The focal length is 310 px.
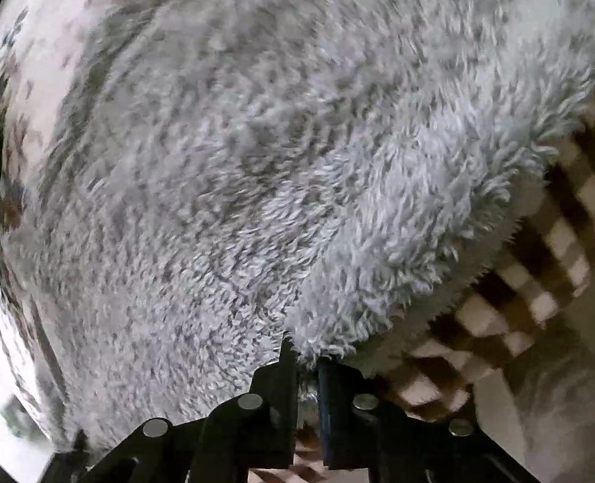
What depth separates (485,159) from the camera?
7.5 centimetres

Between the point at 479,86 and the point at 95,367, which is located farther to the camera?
the point at 95,367

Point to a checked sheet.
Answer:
(584,223)

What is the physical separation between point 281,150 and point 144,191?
0.072 meters

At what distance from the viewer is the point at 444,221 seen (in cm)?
8.1

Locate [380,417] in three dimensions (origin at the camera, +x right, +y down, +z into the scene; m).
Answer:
(0.020, 0.043, 0.064)

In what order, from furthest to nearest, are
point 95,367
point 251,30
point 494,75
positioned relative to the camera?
point 95,367 > point 251,30 > point 494,75

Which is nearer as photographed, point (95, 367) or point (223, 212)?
point (223, 212)

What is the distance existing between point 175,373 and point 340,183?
0.128 metres

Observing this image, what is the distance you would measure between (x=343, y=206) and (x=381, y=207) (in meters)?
0.015

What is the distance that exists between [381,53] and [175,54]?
0.094 meters

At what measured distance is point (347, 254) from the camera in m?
0.098

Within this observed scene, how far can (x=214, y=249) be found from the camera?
0.125 m

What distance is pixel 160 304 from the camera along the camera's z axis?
0.141m

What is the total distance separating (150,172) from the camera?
13.1cm

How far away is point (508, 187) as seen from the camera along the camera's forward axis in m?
0.074

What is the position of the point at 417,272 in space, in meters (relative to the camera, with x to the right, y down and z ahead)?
(0.036, 0.009, 0.087)

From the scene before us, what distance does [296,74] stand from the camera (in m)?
0.102
